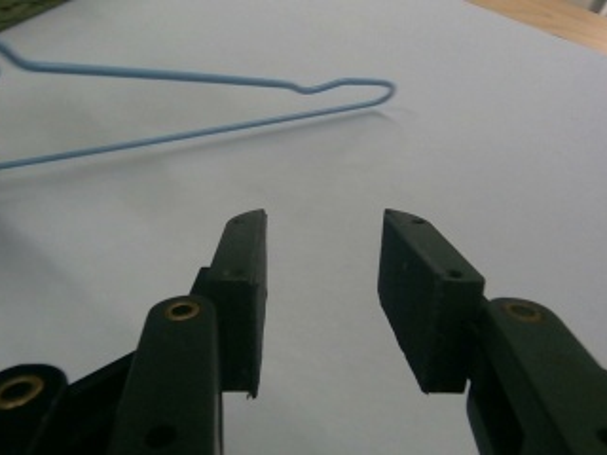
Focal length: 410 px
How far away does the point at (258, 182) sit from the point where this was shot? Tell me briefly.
Measured from the camera, the point at (258, 182) is 10.1 inches away.
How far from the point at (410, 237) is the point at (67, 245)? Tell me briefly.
Measured in 3D, the distance from the point at (67, 245) to the point at (410, 237) is 8.3 inches.
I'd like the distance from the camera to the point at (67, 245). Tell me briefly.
In camera coordinates, the point at (67, 245) has a depth of 9.0 inches.
